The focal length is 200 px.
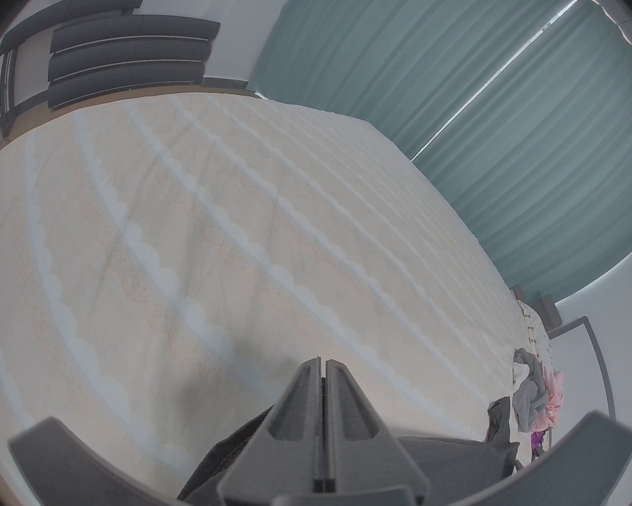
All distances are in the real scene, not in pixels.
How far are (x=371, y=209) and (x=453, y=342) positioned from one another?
0.267 metres

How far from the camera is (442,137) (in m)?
1.001

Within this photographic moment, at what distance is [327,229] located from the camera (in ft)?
0.800

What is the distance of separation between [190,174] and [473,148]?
4.763 ft

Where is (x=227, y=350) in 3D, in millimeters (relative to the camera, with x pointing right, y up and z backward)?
(-62, -66, -120)

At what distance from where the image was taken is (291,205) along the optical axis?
0.236 m

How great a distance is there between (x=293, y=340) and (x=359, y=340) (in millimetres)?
68

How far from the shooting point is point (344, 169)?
37.6 cm

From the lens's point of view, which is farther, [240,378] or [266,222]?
[266,222]

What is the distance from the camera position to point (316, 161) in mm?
335

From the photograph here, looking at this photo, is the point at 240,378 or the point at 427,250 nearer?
the point at 240,378

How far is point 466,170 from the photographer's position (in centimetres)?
101.1

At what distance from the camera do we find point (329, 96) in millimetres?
1252

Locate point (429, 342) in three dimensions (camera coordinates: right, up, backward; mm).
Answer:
(153, -121, -225)

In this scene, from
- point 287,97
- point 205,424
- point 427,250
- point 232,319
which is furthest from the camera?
point 287,97

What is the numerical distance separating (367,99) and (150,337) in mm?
1594

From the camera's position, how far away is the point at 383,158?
0.620 metres

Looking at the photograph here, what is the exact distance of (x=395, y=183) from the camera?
1.686 ft

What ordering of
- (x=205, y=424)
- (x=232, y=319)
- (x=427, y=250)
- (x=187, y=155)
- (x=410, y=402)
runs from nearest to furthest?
(x=205, y=424) → (x=232, y=319) → (x=410, y=402) → (x=187, y=155) → (x=427, y=250)

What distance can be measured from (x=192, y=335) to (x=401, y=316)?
0.728ft

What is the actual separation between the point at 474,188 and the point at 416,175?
64.6 centimetres

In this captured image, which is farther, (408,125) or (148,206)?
(408,125)

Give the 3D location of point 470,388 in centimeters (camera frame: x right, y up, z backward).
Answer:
(25.1, -21.8, -21.8)
